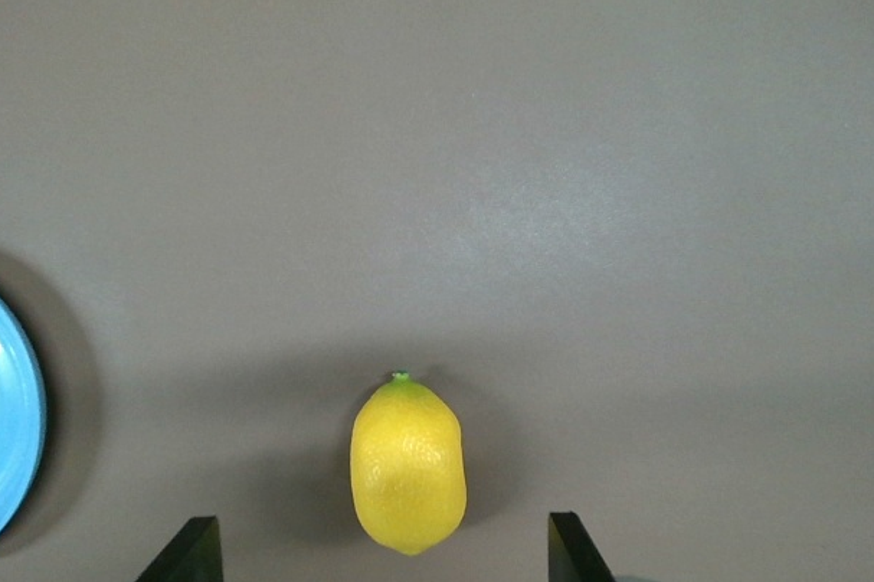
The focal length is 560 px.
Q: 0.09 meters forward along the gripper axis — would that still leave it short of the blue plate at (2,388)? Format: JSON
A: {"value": true}
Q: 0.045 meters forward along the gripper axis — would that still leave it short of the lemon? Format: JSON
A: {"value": true}
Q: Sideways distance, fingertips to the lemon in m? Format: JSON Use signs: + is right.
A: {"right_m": 0.005}
